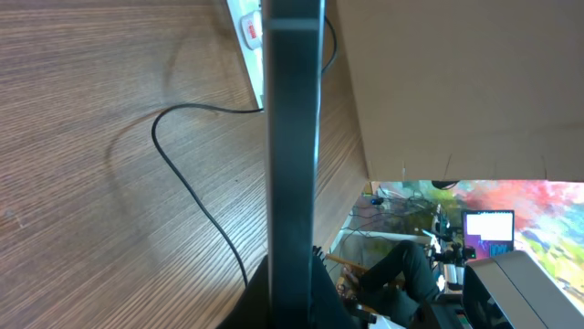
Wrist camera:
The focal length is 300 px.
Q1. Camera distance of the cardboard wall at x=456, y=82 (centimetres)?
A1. 70.4 cm

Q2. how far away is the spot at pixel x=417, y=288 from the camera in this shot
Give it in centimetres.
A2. 173.1 cm

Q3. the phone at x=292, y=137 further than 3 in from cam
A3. no

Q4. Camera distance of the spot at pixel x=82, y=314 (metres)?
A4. 0.276 m

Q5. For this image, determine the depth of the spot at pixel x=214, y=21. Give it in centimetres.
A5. 41.4 cm

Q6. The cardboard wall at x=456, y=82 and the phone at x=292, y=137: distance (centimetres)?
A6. 78.4 cm

